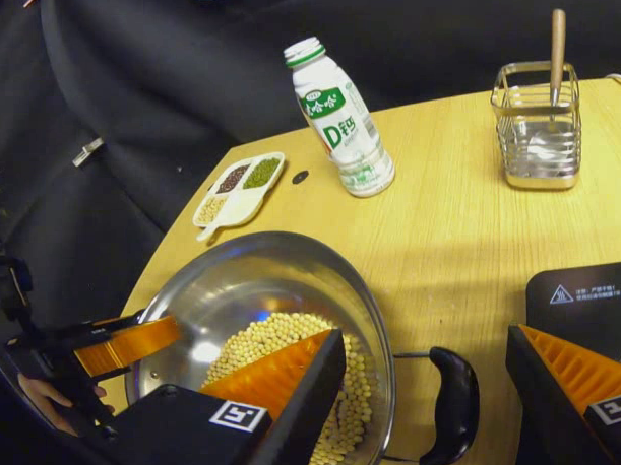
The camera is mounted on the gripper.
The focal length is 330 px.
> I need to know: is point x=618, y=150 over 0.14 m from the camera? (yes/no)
yes
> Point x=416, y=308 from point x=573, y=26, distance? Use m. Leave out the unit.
0.587
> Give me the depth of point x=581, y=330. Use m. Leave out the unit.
0.120
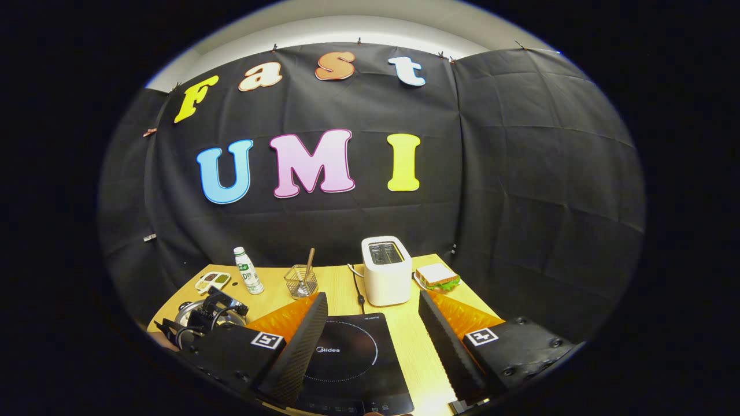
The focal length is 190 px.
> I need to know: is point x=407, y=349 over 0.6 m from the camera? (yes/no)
no
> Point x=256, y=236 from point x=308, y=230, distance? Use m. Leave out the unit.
0.275
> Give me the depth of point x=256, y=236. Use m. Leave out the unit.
0.782
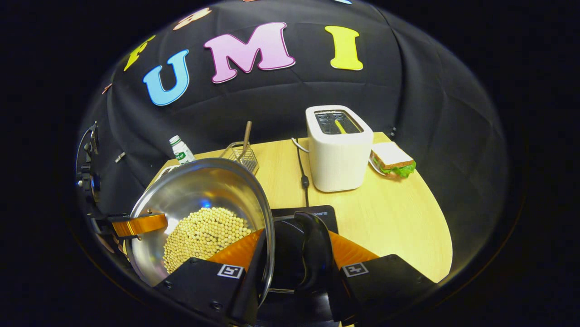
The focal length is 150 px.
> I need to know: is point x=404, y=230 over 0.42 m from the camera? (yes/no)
no
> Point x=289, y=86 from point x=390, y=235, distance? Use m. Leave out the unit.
0.690
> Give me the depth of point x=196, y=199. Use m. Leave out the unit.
0.203
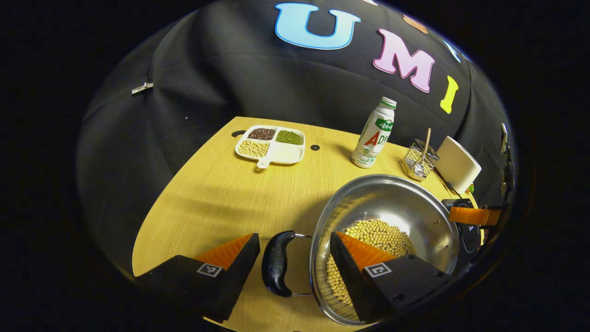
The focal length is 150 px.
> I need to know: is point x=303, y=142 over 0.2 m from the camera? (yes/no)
yes
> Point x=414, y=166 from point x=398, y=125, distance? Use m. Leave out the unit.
0.336
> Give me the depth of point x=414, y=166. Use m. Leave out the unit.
0.332
